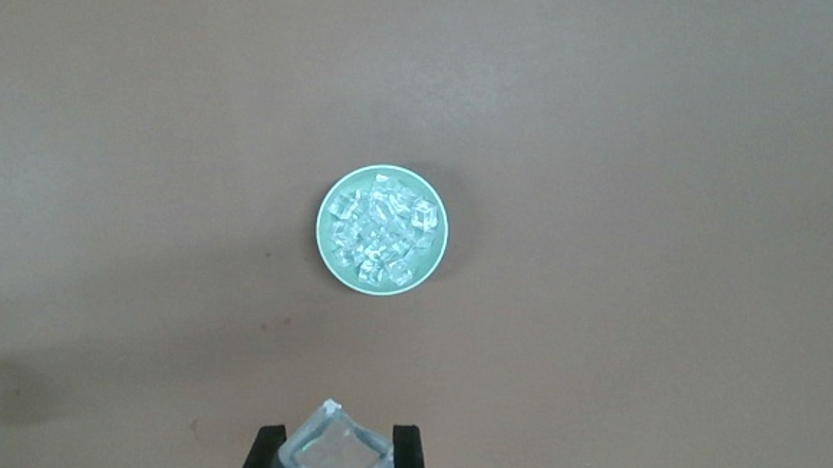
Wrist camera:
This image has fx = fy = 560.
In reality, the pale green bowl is 13.4 centimetres wide.
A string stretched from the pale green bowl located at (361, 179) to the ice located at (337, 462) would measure 44.2 centimetres.
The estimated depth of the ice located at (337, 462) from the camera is 15.5 centimetres.
